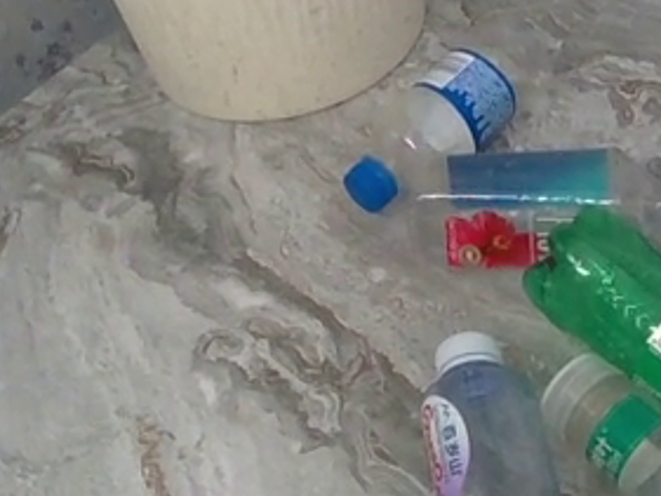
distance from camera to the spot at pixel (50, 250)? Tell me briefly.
Estimated at 605 mm.
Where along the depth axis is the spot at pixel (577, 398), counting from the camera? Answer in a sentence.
The camera is 413 mm from the spot at pixel (577, 398).
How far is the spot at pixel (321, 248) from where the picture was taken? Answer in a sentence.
It's roughly 561 mm from the lens.
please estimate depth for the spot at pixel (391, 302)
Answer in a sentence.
It's roughly 524 mm from the lens.
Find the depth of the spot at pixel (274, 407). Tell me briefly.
Approximately 493 mm.
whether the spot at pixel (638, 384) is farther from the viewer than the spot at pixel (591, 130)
no
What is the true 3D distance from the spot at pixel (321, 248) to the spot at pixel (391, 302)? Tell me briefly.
63 mm
